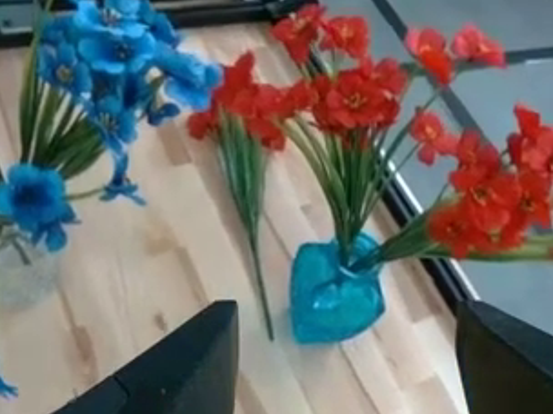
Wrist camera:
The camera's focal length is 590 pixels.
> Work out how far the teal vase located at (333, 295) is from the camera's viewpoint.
About 47.6 centimeters.
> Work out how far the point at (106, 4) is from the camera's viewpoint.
About 31.7 centimeters.
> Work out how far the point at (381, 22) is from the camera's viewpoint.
About 231.0 centimeters.
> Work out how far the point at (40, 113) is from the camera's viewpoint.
About 38.0 centimeters.
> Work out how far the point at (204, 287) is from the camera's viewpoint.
About 55.5 centimeters.
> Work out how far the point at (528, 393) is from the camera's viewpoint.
About 7.7 centimeters.
